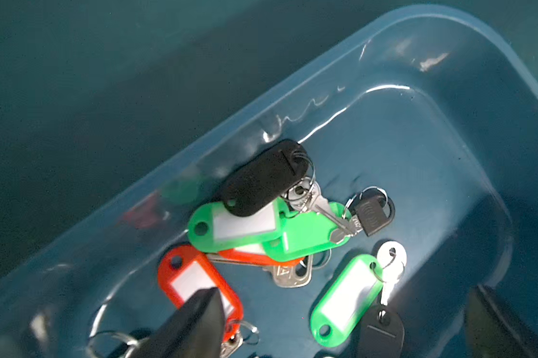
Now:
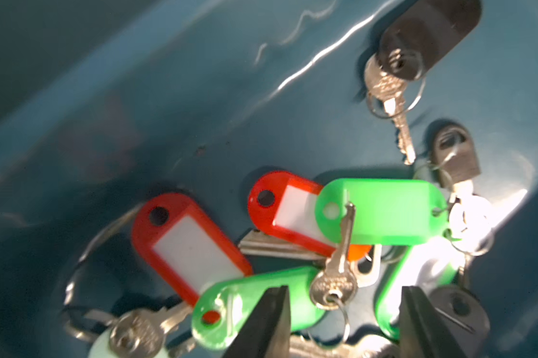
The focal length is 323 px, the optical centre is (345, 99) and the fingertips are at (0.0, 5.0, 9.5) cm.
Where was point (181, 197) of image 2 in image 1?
[192, 249]
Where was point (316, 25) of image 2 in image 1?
[291, 127]
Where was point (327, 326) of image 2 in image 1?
[294, 352]
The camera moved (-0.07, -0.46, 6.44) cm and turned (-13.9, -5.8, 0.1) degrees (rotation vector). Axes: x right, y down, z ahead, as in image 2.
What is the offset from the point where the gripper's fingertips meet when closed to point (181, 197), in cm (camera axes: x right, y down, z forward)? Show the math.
Same point in image 1: (192, 249)
Lens distortion: small
Corrected for the turn = (192, 249) rotated by (13.9, 5.8, -0.1) degrees = (240, 158)
Parallax in x = 240 - 181 = 59 px
Pixels from centre = 240 - 345 = -105 px
Depth = (focal length * move right - pixels from centre * move ahead) / parallax = (323 * (-0.07) - (-105) * 6.44) / 59 = (-22.61 - (-676.2)) / 59 = 653.59 / 59 = 11.1 cm
Right of the camera ~ -5.6 cm
Down from the camera ~ 3.2 cm
From the fingertips = (right, down, depth) - fingertips = (-5.6, 3.2, 11.1) - (0.0, 5.0, 9.5) = (-5.6, -1.8, 1.6) cm
Between the fingers? no
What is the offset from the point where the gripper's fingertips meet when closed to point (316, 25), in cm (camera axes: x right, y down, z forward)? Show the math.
Same point in image 1: (291, 127)
Lens distortion: small, but non-square pixels can throw off triangulation
Depth by eye ~ 10.9 cm
Right of the camera ~ -1.0 cm
Down from the camera ~ -2.3 cm
From the fingertips = (right, down, depth) - fingertips = (-1.0, -2.3, 10.9) - (0.0, 5.0, 9.5) = (-1.0, -7.3, 1.4) cm
Between the fingers? no
